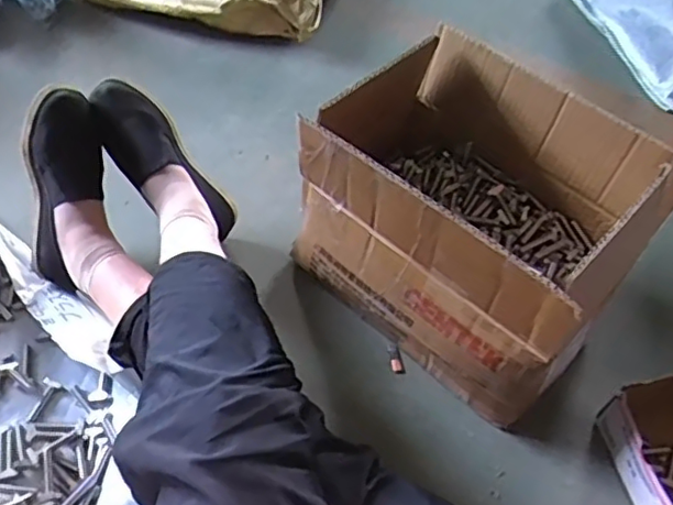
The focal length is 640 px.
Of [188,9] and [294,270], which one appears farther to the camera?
[188,9]

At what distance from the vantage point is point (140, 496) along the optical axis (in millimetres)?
473

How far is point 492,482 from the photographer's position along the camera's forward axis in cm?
72.4

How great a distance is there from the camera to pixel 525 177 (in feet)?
2.64

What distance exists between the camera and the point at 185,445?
1.400 ft

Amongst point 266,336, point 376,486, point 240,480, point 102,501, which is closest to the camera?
point 240,480

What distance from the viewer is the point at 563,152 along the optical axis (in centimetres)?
74.0

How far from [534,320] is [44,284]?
23.54 inches

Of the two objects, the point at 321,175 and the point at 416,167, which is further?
the point at 416,167

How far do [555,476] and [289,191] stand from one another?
1.646ft

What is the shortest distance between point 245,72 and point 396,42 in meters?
0.28

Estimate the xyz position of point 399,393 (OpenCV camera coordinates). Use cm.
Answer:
(7.5, 16.7, 76.7)

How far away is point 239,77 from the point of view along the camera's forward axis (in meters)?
1.10

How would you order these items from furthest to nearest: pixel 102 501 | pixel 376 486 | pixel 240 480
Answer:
1. pixel 102 501
2. pixel 376 486
3. pixel 240 480

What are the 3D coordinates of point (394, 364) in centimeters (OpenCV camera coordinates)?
(7.0, 13.8, 79.2)

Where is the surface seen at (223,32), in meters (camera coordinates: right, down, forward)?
(-0.202, -0.394, 1.141)

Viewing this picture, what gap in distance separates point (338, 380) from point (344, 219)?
0.645 ft

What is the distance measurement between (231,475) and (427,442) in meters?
0.37

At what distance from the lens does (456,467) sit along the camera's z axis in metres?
0.73

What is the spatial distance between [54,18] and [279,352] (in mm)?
921

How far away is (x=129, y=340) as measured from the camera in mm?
674

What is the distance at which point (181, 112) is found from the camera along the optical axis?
3.417 feet

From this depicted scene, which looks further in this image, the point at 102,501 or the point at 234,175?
the point at 234,175
